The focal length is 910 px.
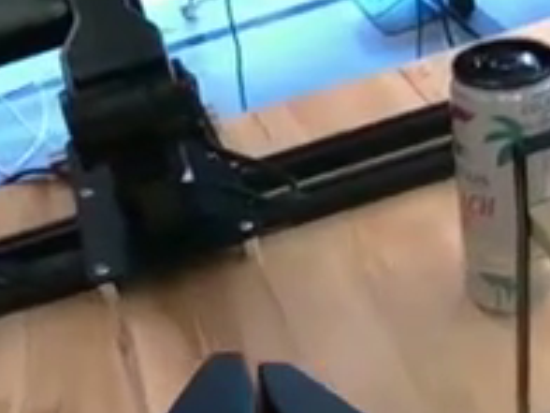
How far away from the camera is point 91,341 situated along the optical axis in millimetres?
609

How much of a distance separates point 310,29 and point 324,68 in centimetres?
26.6

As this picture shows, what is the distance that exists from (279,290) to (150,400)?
0.119 metres

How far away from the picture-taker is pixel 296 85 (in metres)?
2.565

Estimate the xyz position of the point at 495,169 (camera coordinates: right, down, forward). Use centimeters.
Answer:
(11.6, -1.9, 50.2)

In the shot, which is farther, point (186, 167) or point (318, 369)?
point (186, 167)

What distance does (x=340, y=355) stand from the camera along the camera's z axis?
0.559 m

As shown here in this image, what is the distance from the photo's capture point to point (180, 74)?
0.605m

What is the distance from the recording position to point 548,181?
1.677ft

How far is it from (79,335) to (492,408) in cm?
27.4

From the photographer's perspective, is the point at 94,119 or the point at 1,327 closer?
the point at 94,119

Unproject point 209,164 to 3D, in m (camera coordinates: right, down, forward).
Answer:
(-0.052, -0.032, 0.691)

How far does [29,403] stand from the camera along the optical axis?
57.0 cm

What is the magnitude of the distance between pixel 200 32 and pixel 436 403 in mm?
2575

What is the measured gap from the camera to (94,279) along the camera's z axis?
626mm

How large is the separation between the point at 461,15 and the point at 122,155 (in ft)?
7.470

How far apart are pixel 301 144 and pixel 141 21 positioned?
18.9cm

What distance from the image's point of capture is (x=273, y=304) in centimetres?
60.8

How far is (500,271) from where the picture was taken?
21.39 inches

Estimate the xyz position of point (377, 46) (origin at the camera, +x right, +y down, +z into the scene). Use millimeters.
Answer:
(288, -463, 2701)
